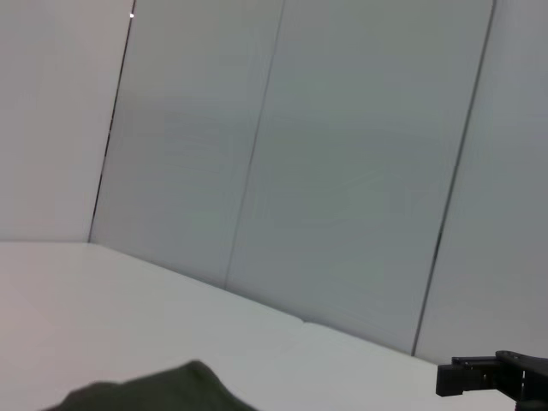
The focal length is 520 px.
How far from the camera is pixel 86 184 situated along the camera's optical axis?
1.178 m

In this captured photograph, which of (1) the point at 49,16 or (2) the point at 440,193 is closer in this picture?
(2) the point at 440,193

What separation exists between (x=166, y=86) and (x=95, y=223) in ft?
1.170

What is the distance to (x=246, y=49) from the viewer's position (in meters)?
1.035

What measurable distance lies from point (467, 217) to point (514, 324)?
0.567 ft

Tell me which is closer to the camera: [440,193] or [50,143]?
[440,193]

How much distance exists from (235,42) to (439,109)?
428 mm

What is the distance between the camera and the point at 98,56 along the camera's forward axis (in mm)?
1135

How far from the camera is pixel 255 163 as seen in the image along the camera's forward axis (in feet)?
3.337

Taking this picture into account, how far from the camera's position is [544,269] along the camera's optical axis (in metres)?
0.771

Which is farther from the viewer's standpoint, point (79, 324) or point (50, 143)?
point (50, 143)

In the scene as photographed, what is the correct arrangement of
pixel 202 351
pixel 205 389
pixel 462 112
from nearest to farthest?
1. pixel 205 389
2. pixel 202 351
3. pixel 462 112

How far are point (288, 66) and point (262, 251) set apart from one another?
1.168 ft

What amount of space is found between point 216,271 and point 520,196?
1.870ft

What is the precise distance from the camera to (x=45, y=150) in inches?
42.60

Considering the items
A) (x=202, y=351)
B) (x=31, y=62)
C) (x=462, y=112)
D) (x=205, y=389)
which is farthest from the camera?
(x=31, y=62)

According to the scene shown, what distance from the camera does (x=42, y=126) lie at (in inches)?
41.95

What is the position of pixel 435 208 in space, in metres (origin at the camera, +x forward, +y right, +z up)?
(0.849, 0.271, 0.001)

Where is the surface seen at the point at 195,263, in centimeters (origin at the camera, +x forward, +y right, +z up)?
(108.0, -15.0, -11.2)

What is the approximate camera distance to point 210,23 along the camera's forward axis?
1.076 meters

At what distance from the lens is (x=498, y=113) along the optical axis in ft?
2.659

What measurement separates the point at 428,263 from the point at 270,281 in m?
0.298

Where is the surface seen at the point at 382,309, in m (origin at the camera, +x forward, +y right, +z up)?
(0.884, 0.193, -0.170)
